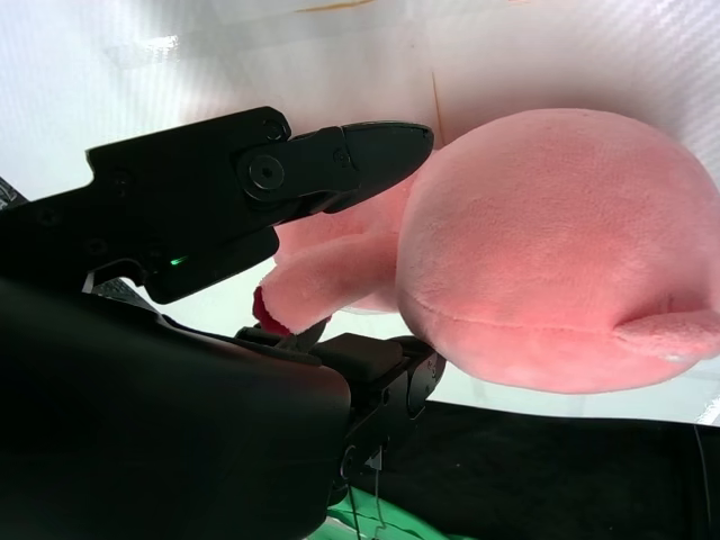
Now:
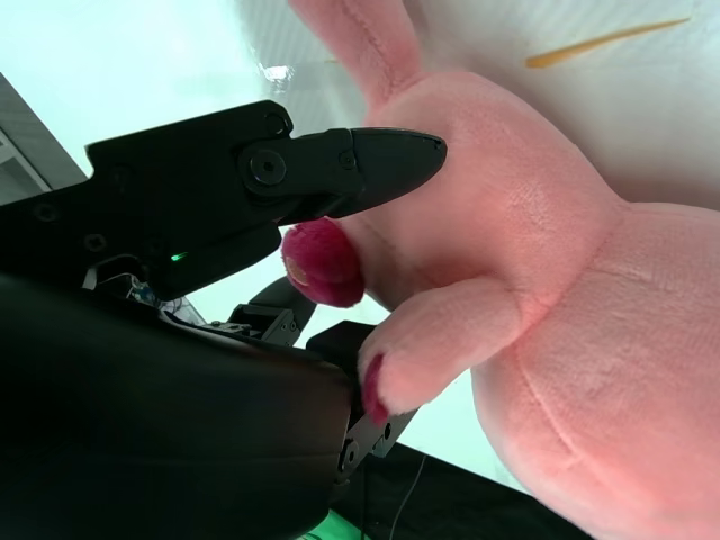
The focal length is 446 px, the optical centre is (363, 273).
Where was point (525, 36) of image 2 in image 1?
out of view
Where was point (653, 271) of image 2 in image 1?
[688, 167]
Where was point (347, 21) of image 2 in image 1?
out of view
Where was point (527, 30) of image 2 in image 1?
out of view
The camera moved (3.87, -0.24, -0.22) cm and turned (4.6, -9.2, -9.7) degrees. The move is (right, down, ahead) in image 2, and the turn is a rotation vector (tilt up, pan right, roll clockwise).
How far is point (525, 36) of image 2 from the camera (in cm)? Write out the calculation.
Same point in image 1: out of view, so can't triangulate
Estimated depth ≈ 14.3 cm
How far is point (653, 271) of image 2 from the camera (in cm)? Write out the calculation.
Same point in image 1: (688, 167)
Lens distortion: small
With the camera's turn undone = (688, 167) rotated by (-4.6, 9.2, 9.7) degrees = (821, 261)
Disparity in x = 821 − 653 = 168 px
Pixels from centre = 821 − 363 = 458 px
Depth = (focal length × move right − pixels from centre × move ahead) / disparity = (446 × 3.87 − 458 × (-0.22)) / 168 = (1726.02 − (-100.76)) / 168 = 1826.78 / 168 = 10.9 cm
